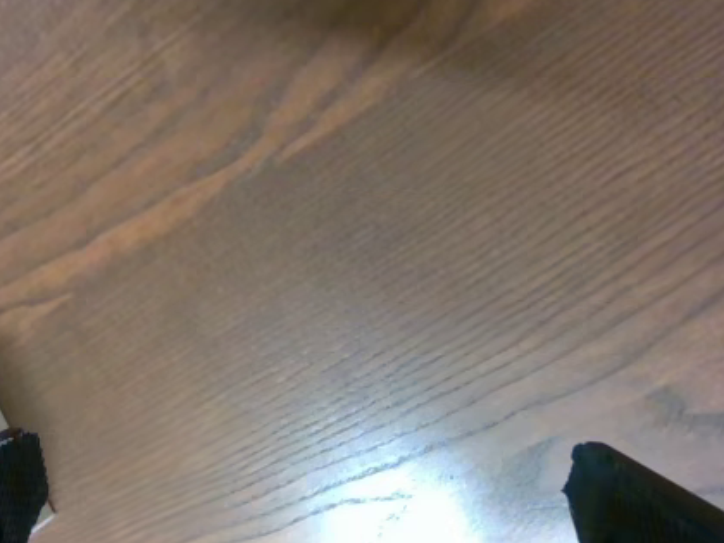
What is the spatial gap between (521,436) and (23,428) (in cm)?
27.8

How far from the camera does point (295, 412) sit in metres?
0.29

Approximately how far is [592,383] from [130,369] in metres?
0.24

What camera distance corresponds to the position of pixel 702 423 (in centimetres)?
26.6

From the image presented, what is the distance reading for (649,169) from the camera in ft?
0.86

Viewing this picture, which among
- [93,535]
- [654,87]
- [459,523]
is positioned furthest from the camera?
[93,535]

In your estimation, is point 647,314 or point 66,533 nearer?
point 647,314

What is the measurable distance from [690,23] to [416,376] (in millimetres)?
197

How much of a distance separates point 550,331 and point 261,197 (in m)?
0.15

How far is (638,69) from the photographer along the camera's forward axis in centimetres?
26.0

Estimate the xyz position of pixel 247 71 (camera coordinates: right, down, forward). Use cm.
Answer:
(-5.9, -10.2, 28.1)

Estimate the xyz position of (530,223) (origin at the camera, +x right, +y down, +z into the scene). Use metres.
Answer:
(0.077, -0.022, 0.269)

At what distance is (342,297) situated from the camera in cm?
28.2

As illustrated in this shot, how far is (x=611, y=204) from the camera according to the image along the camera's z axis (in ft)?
0.87

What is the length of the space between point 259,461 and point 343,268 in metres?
0.11

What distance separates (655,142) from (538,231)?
0.203 ft

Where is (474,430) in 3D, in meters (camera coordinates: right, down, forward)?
(0.054, 0.077, 0.279)

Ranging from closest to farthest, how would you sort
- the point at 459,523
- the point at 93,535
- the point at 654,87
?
1. the point at 654,87
2. the point at 459,523
3. the point at 93,535

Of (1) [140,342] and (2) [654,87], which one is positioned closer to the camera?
(2) [654,87]

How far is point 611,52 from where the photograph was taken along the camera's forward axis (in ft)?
0.85

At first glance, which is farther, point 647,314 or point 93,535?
point 93,535

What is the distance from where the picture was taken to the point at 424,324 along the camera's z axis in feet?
0.91

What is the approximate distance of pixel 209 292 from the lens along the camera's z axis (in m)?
0.29
